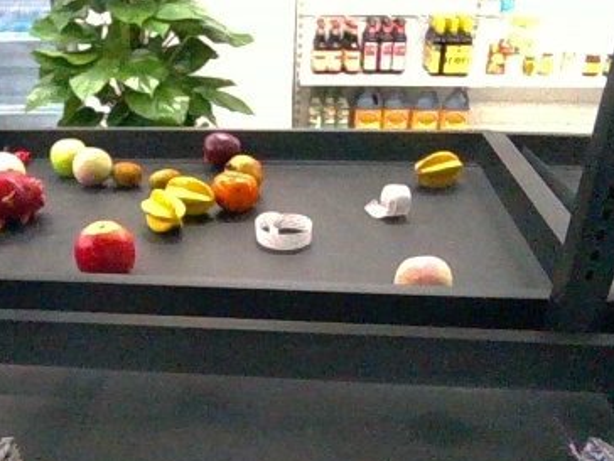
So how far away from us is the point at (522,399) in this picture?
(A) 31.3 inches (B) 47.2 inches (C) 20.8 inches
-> A
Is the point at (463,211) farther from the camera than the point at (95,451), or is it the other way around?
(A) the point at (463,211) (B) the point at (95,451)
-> A
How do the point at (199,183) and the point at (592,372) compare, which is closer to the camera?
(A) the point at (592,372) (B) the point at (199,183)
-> A
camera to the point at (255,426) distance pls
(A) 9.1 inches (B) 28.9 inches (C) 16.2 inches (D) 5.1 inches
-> B
